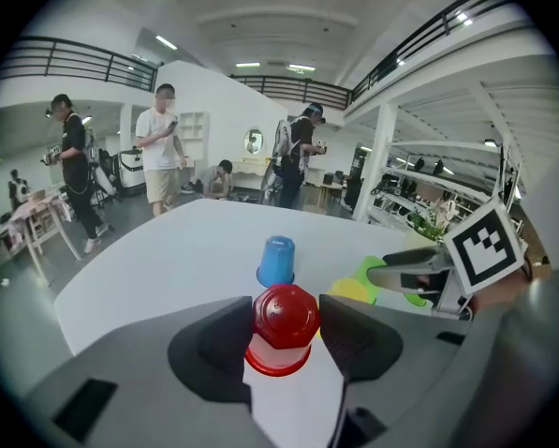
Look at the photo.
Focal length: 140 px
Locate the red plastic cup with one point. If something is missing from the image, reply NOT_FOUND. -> (285, 313)
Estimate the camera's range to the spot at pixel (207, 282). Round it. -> Approx. 23 cm
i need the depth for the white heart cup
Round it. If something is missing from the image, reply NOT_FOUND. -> NOT_FOUND
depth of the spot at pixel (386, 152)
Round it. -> Approx. 222 cm
